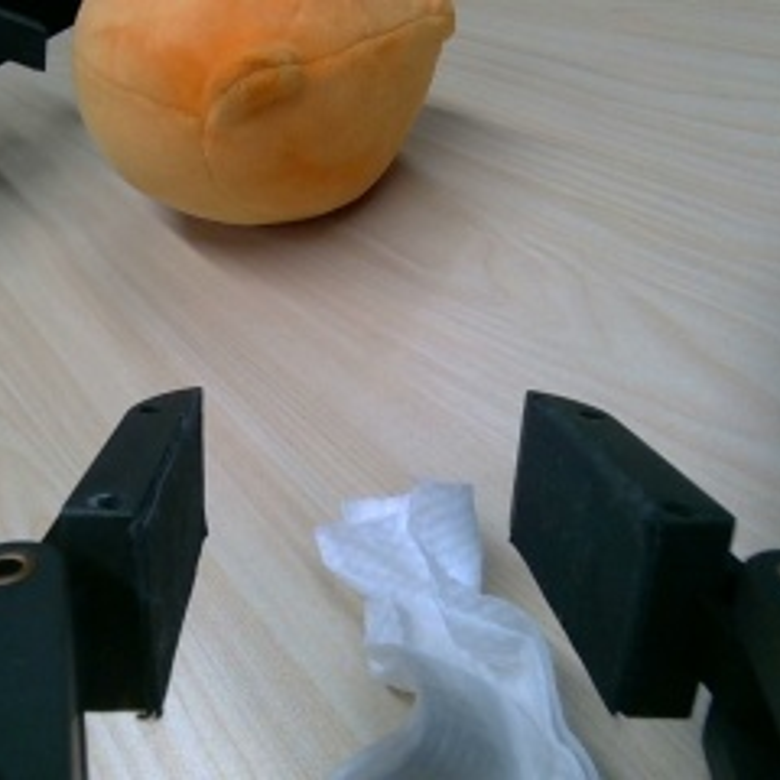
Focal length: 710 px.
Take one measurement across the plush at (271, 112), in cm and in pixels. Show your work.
Physical span ≈ 12.3 cm
Endpoints: (82, 112), (417, 112)
Span in pixels = 417 - 82 = 335 px
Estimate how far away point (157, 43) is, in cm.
22.6
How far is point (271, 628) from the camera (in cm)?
18.0
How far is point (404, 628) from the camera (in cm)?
15.7
